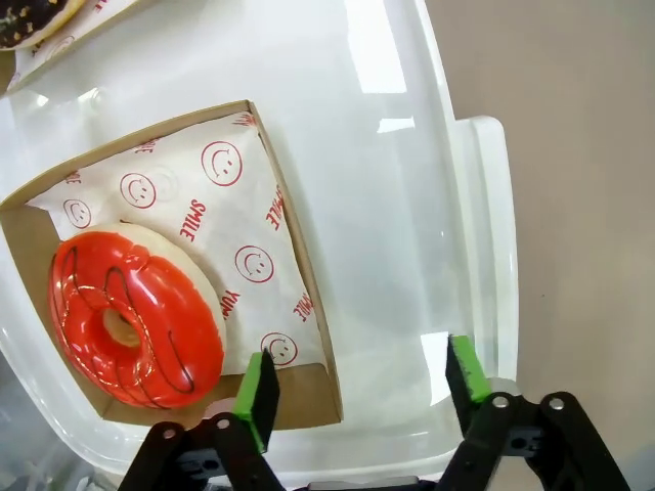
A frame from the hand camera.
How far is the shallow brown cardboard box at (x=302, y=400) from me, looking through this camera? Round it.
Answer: 16 cm
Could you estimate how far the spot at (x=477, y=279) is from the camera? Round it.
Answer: 13 cm
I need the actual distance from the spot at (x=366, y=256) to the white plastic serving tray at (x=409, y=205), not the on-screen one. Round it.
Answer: 3 cm
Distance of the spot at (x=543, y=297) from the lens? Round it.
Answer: 16 cm
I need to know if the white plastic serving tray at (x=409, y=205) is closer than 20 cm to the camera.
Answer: Yep
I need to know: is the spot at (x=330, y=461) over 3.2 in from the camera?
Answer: Yep
